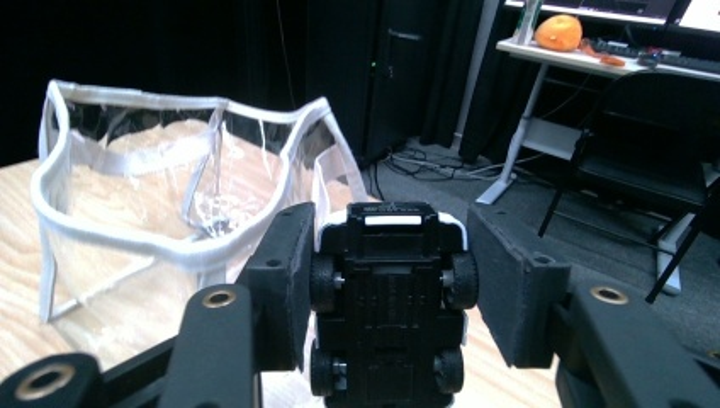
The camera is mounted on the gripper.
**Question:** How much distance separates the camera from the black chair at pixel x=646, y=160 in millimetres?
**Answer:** About 1332 mm.

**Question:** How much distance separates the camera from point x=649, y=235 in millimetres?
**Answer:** About 1628 mm.

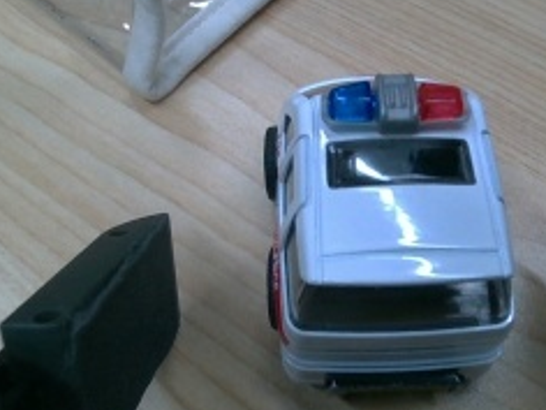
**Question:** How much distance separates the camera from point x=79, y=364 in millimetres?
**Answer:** About 59 mm.

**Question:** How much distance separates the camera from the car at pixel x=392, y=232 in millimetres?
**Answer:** About 76 mm.

